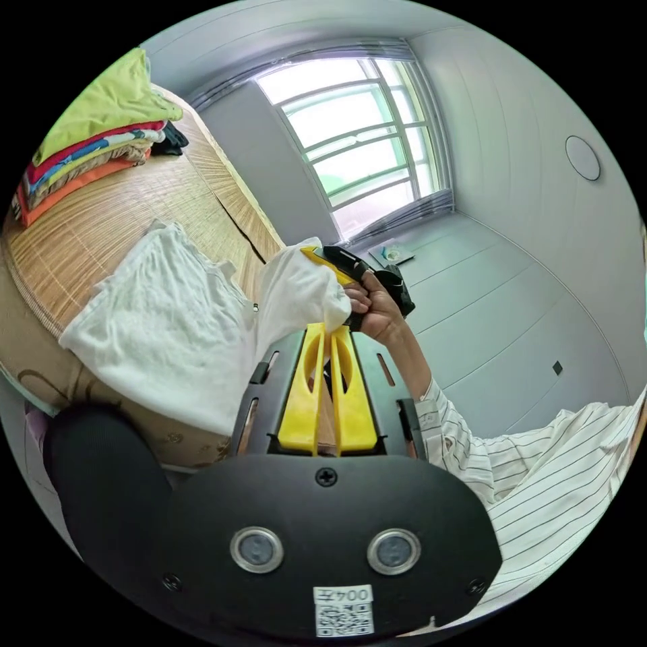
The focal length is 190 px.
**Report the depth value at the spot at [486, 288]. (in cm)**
308.6 centimetres

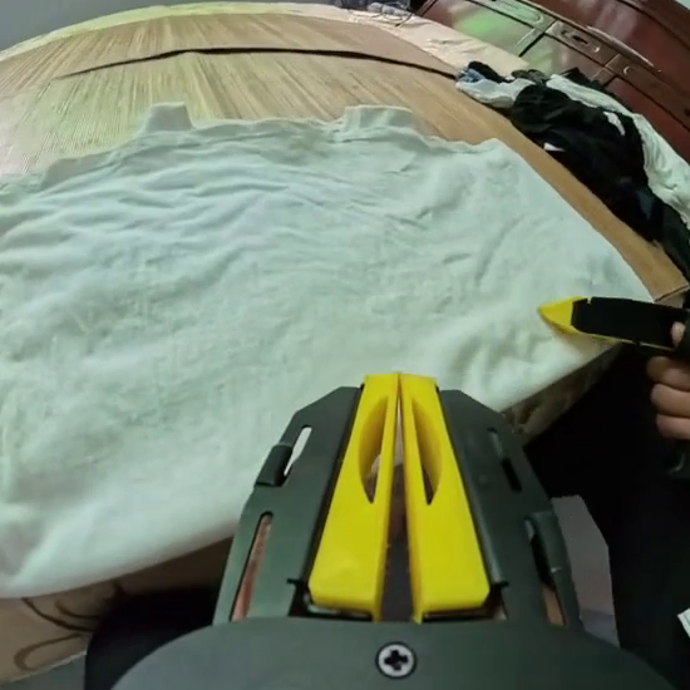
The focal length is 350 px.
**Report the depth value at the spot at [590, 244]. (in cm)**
64.5 centimetres

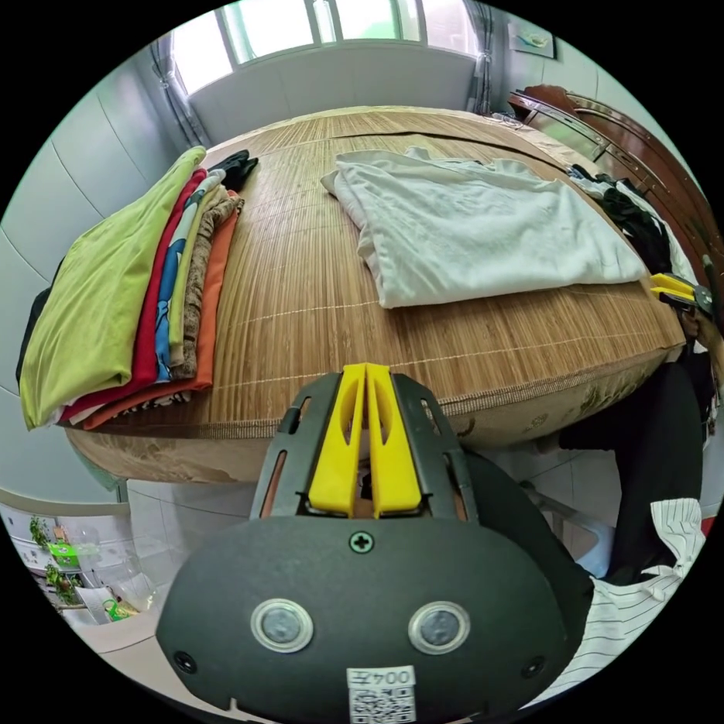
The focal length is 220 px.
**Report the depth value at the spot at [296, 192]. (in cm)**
60.3 centimetres

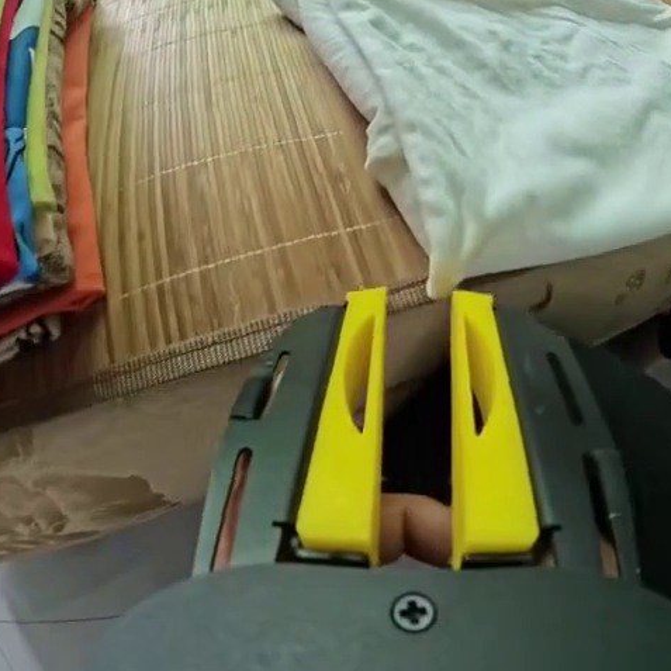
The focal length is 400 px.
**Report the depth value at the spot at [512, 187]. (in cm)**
37.4 centimetres

